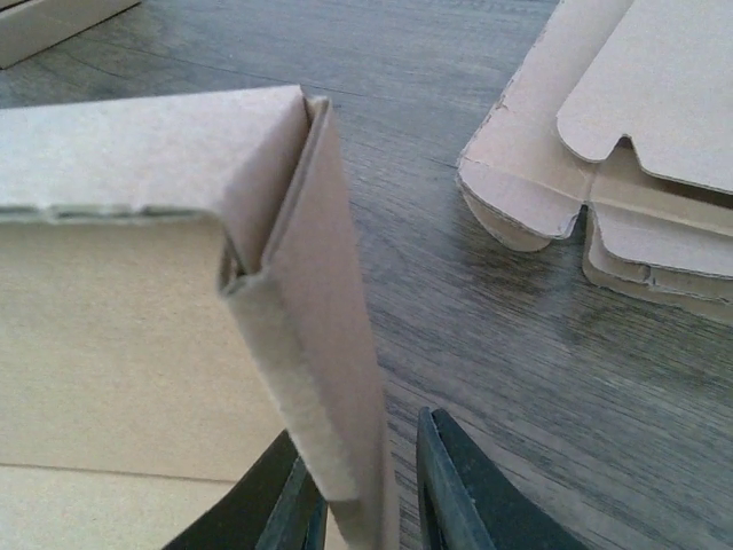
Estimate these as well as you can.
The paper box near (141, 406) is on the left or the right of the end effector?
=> left
